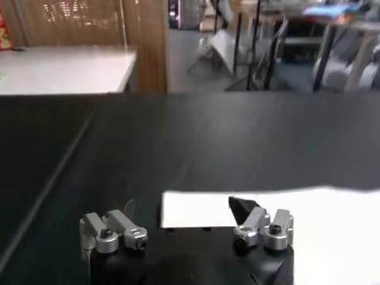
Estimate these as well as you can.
Which is at a greater distance from the camera, the surface at (334, 28) or the shirt at (312, 228)?
The surface at (334, 28).
Which is at a greater distance from the camera, the surface at (275, 13) or the surface at (297, 98)?
The surface at (275, 13).
Which is at a greater distance from the camera, the surface at (272, 69) or the surface at (321, 261)?
The surface at (272, 69).
Which is at a greater distance from the camera, the surface at (131, 143) or the surface at (77, 23)?
The surface at (77, 23).
Straight-line distance, the surface at (275, 13) to the shirt at (312, 228)? Spell it out.
Two hundred thirty-six centimetres.
